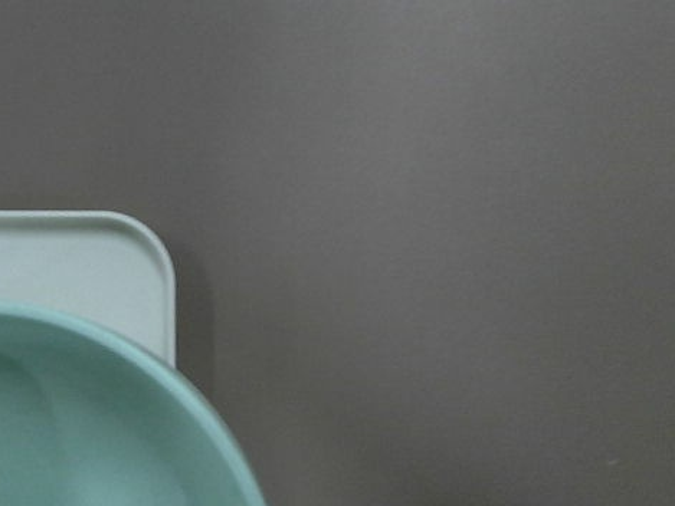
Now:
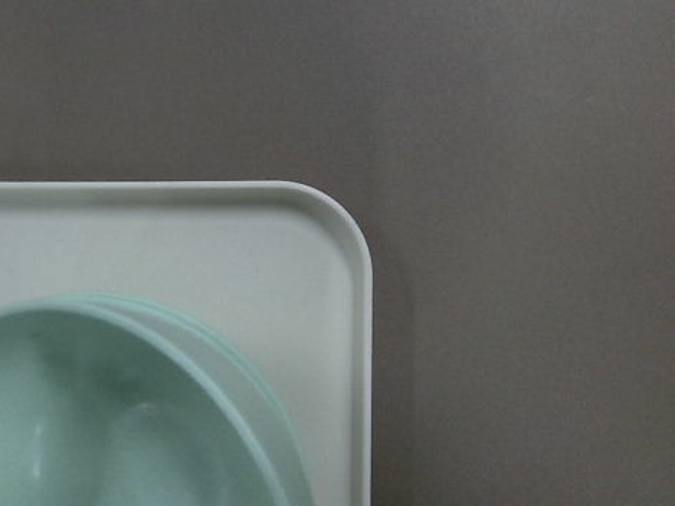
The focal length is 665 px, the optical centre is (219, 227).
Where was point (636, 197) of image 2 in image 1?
[377, 223]
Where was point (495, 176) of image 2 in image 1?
[273, 206]
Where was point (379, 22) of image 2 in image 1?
[185, 83]
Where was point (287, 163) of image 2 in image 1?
[115, 194]
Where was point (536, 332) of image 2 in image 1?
[303, 326]
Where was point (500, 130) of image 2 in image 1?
[277, 170]
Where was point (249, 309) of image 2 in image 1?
[86, 310]
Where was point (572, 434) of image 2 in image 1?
[329, 404]
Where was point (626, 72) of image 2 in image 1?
[371, 126]
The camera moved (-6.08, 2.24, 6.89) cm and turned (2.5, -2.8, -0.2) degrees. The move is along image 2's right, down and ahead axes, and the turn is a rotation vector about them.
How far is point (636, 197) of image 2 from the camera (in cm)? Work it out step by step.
Same point in image 1: (377, 223)
Lens distortion: small
Corrected for the turn = (377, 223) rotated by (-2.5, 2.8, 0.2) degrees = (412, 253)
Parallax in x = 412 - 636 = -224 px
Pixels from centre = 412 - 219 = 193 px
Depth = (focal length × move right - pixels from centre × move ahead) / parallax = (665 × (-6.08) - 193 × 6.89) / (-224) = (-4043.2 - 1329.77) / (-224) = -5372.97 / (-224) = 24.0 cm
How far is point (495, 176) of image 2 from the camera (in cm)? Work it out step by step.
Same point in image 1: (273, 206)
Lens distortion: small
Corrected for the turn = (273, 206) rotated by (-2.5, 2.8, 0.2) degrees = (306, 235)
Parallax in x = 306 - 495 = -189 px
Pixels from centre = 306 - 219 = 87 px
Depth = (focal length × move right - pixels from centre × move ahead) / parallax = (665 × (-6.08) - 87 × 6.89) / (-189) = (-4043.2 - 599.43) / (-189) = -4642.63 / (-189) = 24.6 cm
